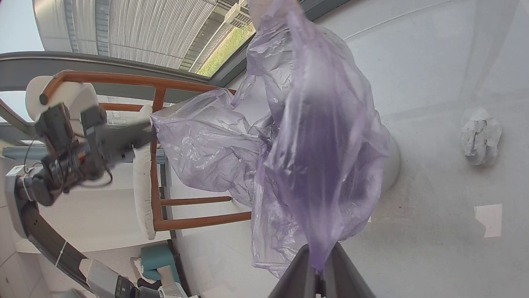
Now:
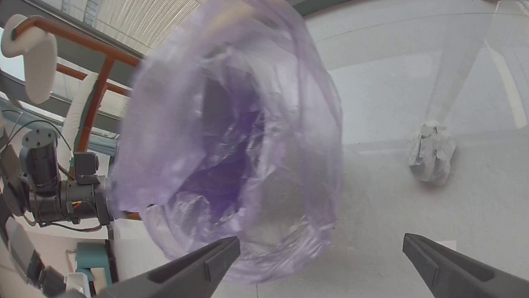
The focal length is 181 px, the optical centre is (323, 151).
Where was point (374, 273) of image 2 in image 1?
[436, 242]
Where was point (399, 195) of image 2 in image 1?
[455, 175]
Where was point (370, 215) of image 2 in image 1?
[431, 194]
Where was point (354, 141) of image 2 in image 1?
[411, 130]
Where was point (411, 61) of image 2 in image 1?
[455, 47]
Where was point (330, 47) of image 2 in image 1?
[371, 37]
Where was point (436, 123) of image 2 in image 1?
[484, 113]
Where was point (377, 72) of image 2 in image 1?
[424, 61]
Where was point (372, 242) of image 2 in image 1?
[434, 217]
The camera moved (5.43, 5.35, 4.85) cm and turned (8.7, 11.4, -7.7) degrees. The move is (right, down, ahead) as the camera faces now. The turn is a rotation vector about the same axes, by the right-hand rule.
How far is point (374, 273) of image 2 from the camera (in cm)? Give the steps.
In image 1: (436, 242)
Lens distortion: too large to triangulate
Estimated depth ≈ 26.7 cm
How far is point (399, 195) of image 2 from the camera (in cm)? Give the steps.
In image 1: (455, 175)
Lens distortion: too large to triangulate
Estimated depth ≈ 28.7 cm
